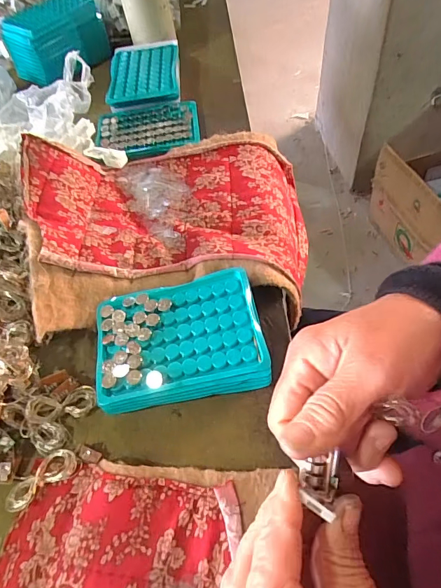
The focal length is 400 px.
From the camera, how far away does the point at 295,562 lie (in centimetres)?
16.0

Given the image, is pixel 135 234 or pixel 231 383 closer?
pixel 231 383

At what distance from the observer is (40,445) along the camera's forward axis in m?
0.307

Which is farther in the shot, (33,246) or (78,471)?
(33,246)

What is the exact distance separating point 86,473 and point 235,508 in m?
0.109

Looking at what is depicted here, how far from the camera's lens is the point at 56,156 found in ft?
1.414

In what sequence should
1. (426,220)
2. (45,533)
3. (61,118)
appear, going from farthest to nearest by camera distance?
(426,220), (61,118), (45,533)

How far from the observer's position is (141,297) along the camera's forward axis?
343 mm

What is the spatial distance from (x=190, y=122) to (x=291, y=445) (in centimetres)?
43.0

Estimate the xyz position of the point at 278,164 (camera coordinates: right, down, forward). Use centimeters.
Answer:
(7.0, -15.5, 48.2)

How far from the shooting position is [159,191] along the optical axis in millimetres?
447

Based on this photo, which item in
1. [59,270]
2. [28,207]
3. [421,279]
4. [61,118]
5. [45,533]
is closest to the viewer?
[421,279]

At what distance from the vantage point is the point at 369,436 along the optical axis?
21.9 centimetres

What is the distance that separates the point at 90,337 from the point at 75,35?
515 mm

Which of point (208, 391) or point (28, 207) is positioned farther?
point (28, 207)

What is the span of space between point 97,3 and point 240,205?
0.499 metres

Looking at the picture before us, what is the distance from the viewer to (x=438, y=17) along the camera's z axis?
3.146 feet

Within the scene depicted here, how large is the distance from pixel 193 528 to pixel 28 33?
675 mm

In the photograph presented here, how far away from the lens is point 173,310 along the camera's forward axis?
1.107ft

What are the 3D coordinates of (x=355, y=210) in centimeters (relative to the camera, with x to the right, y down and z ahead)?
(44.9, -27.9, 134.3)

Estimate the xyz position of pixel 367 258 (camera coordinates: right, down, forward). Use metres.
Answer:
(0.450, -0.108, 1.230)

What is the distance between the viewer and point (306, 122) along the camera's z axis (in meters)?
1.626

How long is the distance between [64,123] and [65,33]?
9.19 inches
